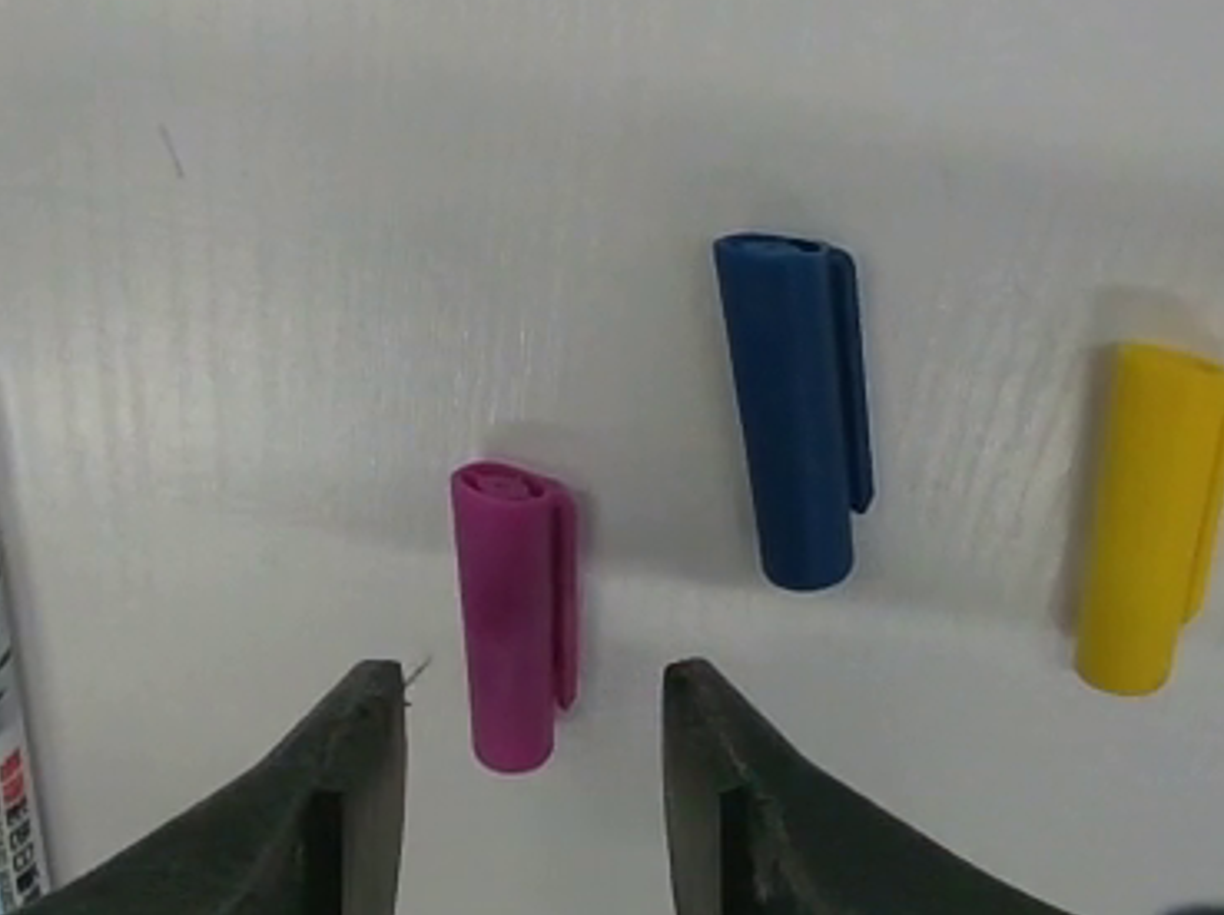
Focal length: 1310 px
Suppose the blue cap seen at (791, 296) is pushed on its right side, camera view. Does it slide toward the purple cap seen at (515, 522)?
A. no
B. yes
B

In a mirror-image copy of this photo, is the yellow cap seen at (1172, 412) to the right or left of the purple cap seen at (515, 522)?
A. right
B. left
B

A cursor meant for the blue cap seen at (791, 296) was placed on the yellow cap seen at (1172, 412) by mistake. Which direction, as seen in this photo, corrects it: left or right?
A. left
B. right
A

